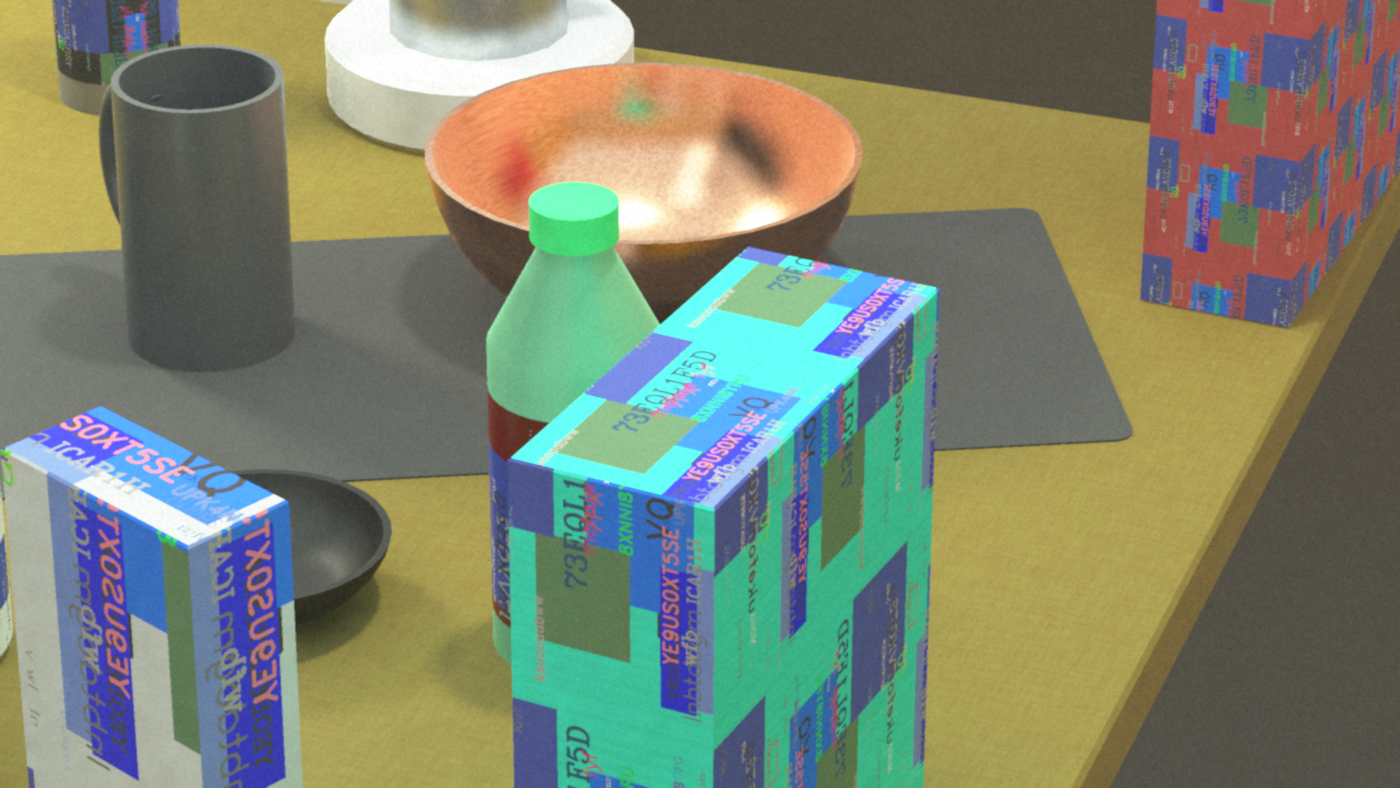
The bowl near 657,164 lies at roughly 1.76 meters from the camera.
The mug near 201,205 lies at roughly 1.63 meters from the camera.
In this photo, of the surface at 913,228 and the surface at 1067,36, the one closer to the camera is the surface at 913,228.
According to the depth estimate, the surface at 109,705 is 1.24 meters from the camera.
